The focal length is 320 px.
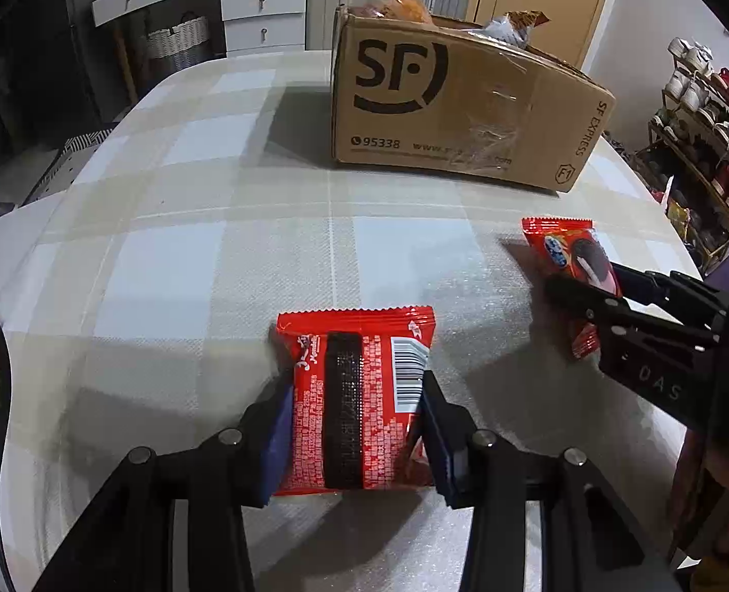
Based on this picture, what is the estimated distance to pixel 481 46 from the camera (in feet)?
0.494

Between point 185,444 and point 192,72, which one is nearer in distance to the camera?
point 185,444

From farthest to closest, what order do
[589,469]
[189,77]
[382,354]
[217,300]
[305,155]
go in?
[189,77], [305,155], [217,300], [382,354], [589,469]

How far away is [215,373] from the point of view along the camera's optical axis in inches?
5.77

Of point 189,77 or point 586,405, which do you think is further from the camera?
point 189,77

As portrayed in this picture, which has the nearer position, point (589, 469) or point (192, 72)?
point (589, 469)

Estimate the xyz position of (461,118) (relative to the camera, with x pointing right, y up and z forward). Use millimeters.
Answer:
(74, 134, 203)

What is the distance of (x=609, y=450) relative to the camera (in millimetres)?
137

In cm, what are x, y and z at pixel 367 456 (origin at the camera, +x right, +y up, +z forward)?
(0.1, -5.6, 9.9)

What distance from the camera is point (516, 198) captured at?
250mm

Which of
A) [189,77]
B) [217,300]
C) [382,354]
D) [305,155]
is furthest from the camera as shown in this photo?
[189,77]

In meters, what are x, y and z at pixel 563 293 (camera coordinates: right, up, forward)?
(0.108, 0.002, 0.146)

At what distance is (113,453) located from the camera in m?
0.112

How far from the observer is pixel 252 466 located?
70 millimetres

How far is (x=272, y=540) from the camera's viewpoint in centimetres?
10.6

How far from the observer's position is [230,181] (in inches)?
8.76

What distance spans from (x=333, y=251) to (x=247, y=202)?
79 millimetres

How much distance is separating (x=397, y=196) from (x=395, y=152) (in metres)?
0.040

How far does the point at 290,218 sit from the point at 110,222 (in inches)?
6.35

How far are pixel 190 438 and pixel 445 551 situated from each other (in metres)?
0.136

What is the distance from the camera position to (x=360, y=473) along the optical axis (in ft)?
0.318

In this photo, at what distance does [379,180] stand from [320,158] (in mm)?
56

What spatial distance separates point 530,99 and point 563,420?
22.7 cm
